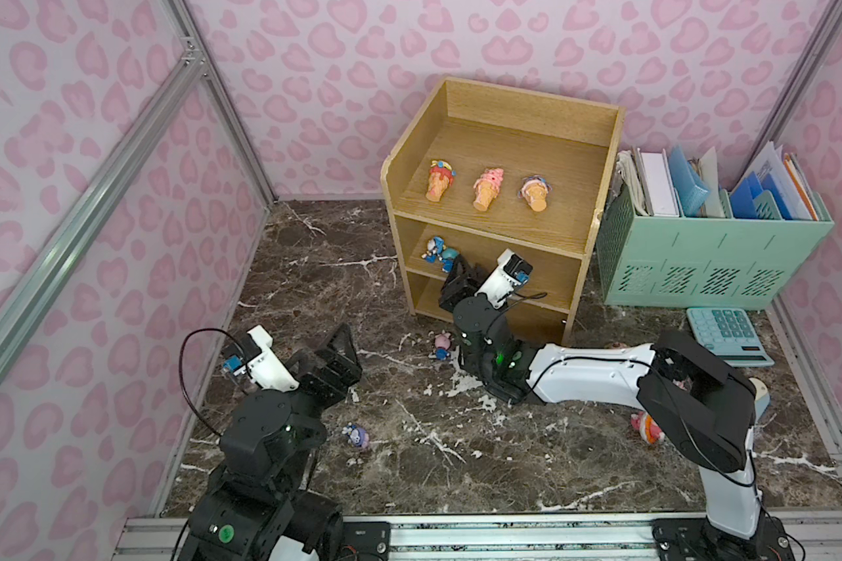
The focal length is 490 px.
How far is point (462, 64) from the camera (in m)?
1.016
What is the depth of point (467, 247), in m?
0.916
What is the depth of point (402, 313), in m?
1.026
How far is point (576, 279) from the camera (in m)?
0.754
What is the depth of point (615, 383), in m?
0.543
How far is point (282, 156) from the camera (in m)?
1.184
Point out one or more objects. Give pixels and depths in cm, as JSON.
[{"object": "sprinkled ice cream cone toy", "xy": [442, 175], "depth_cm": 77.2}, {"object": "pink ice cream cone toy", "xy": [485, 188], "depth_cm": 75.7}, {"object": "papers and folders", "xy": [666, 182], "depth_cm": 88.1}, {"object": "mint green file organizer", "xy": [646, 260], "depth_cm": 90.9}]
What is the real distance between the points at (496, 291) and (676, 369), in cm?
29.5
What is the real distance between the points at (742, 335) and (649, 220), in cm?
34.0
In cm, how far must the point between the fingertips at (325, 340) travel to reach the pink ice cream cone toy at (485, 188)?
32.6
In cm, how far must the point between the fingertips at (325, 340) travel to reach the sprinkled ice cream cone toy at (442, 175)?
30.2
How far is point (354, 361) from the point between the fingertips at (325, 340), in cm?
9.0
